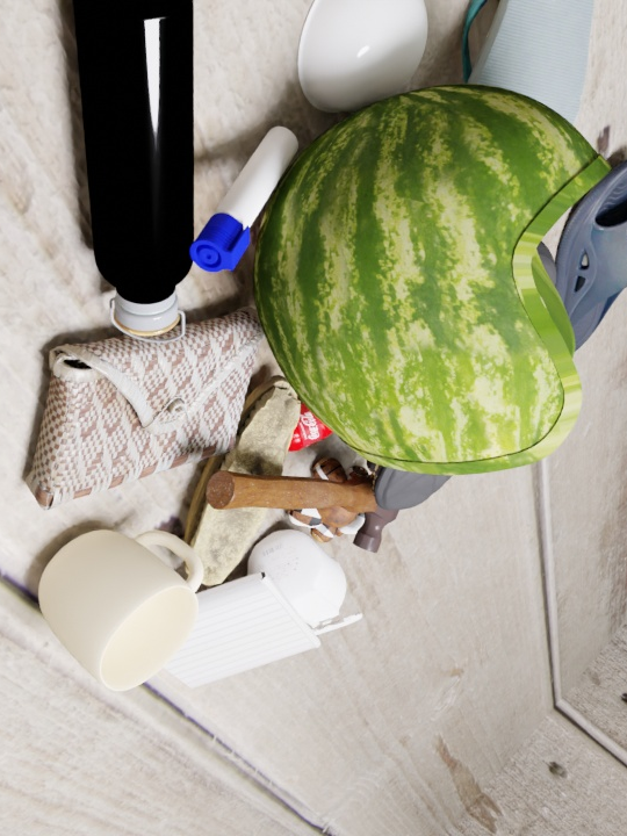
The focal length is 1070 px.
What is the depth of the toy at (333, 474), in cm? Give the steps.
Edge pixels: (361, 465), (322, 543)
Real span ≈ 8.7 cm
Span in the image = √((361 - 322)² + (543 - 465)²) = 87 px
Depth = focal length × real span / span in the image = 1070 × 8.7 / 87 = 107.0 cm
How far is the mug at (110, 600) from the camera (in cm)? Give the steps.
Edge pixels: (39, 605), (197, 605)
Real span ≈ 12.1 cm
Span in the image = 197 - 39 = 158 px
Depth = focal length × real span / span in the image = 1070 × 12.1 / 158 = 81.9 cm
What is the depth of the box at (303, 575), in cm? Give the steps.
Edge pixels: (260, 540), (354, 622)
Real span ≈ 12.6 cm
Span in the image = √((354 - 260)² + (622 - 540)²) = 125 px
Depth = focal length × real span / span in the image = 1070 × 12.6 / 125 = 107.9 cm
